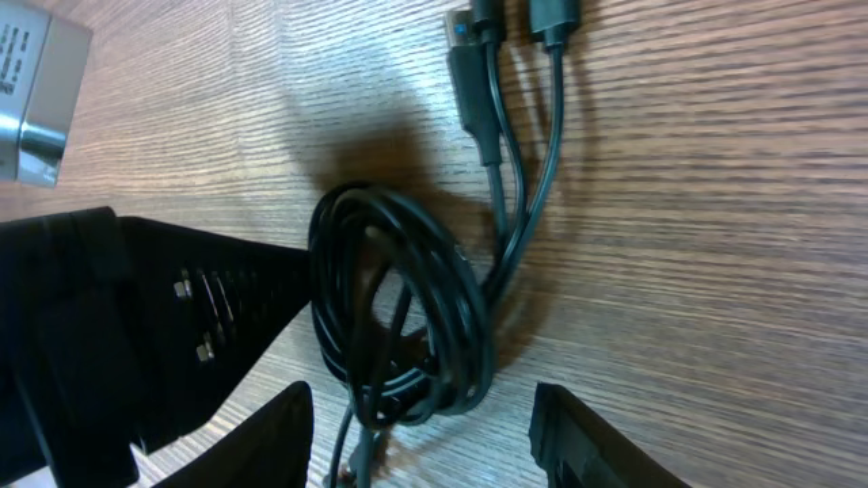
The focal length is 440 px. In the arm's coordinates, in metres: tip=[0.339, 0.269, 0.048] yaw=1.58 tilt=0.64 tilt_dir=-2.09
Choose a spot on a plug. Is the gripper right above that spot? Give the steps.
Plug: at (556, 33)
Going straight down, the gripper lands at: (528, 331)
Error right in the picture ≈ 0.009 m
Error up in the picture ≈ 0.089 m
Picture right, in the arm's axes = (cos(yaw), sin(yaw)) = (cos(1.58), sin(1.58)) = (-0.009, 1.000)
Picture up, in the arm's axes = (-sin(yaw), cos(yaw)) = (-1.000, -0.009)
Move = error right · picture right + error up · picture up = 0.009 · (-0.009, 1.000) + 0.089 · (-1.000, -0.009) = (-0.089, 0.008) m
Target = tip + move = (0.339, 0.269) + (-0.089, 0.008) = (0.250, 0.277) m
Distance to move = √((-0.089)² + 0.008²) = 0.089 m
Lined up (within 0.02 m)? 0.089 ≥ 0.02, so no
